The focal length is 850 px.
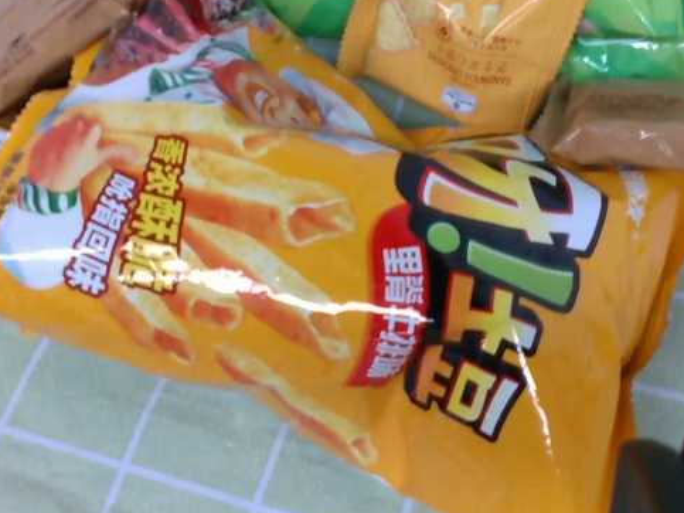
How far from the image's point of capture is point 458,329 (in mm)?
240

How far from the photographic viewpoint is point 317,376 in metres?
0.246

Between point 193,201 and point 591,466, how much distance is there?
135 mm

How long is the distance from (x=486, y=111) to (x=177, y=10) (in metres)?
0.125

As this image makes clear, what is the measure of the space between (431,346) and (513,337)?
0.023 m

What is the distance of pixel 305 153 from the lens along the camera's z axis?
249mm

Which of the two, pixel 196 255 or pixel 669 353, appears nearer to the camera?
pixel 196 255

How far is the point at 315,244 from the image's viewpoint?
0.786 feet

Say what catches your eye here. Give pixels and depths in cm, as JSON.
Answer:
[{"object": "big yellow snack bag", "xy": [293, 254], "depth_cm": 23.8}]

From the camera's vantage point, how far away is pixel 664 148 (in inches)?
11.19

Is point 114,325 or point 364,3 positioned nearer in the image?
point 114,325

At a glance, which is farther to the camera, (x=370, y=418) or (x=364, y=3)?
(x=364, y=3)

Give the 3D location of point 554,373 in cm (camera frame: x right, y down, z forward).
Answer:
(6.0, 3.3, 24.1)

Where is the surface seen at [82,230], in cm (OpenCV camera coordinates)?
(-7.5, -0.8, 24.4)

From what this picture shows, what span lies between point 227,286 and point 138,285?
0.084 ft

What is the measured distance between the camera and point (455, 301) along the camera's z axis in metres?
0.239

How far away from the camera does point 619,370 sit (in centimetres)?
25.4

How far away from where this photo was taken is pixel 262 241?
239 millimetres
